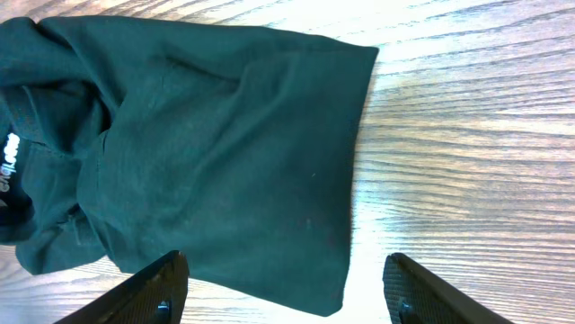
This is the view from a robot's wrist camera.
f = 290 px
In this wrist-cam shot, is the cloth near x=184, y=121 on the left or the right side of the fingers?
left
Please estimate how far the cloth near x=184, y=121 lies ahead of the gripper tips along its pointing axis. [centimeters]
12.7
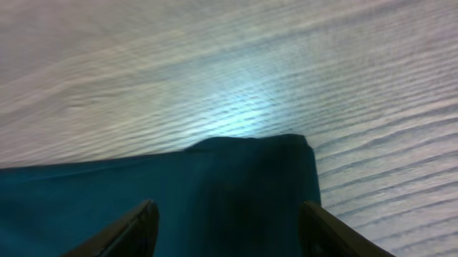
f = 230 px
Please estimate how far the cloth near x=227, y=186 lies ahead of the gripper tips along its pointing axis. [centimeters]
7.1
